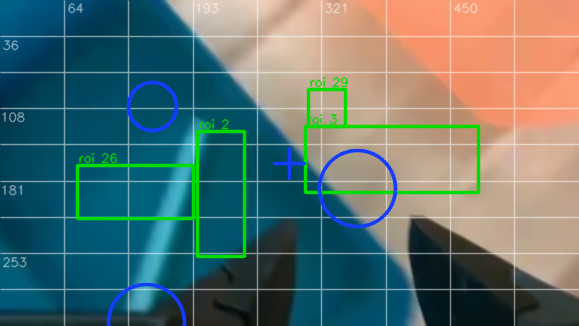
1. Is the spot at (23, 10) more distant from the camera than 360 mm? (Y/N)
N.
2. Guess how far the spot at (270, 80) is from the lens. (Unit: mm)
246
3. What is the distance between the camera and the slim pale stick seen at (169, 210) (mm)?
238
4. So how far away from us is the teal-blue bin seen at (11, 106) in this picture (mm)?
265
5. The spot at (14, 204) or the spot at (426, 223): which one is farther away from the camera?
spot at (14, 204)
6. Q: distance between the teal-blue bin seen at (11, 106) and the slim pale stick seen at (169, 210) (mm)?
128
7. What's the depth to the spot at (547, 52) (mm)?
223
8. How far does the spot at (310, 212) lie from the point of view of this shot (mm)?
230
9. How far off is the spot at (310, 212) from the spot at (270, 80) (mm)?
86
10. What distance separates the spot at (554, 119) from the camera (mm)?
218
